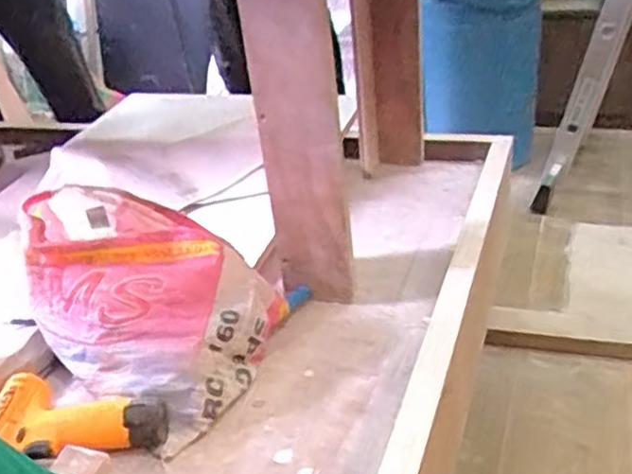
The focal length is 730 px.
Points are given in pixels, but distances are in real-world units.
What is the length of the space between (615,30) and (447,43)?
0.52 meters

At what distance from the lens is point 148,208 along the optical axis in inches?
38.30

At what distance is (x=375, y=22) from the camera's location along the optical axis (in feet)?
4.09

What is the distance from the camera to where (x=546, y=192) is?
2146 mm

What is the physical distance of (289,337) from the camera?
37.49 inches

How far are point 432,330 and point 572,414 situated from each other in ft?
1.85

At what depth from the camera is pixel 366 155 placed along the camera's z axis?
1.44 metres

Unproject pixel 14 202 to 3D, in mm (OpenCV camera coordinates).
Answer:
(-615, -69, 1484)

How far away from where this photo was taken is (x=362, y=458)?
2.439ft

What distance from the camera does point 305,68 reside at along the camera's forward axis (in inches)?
33.90

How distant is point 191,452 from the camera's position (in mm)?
766

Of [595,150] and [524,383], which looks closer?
[524,383]

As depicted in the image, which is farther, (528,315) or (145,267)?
(528,315)

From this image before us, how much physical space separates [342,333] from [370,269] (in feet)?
0.47

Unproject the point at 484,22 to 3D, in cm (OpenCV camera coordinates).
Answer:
(52.7, -66.9, 228.9)

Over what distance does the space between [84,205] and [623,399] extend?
99.6 centimetres

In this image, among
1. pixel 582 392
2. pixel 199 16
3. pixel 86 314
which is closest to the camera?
pixel 86 314

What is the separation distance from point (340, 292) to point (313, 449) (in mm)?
289

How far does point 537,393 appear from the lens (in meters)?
1.37

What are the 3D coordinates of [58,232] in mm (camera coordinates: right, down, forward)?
(-332, -6, 935)

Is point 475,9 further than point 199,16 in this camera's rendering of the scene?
No

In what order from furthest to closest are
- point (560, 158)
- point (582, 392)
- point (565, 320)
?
point (560, 158) > point (565, 320) > point (582, 392)

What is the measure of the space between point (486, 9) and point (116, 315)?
179.8 centimetres
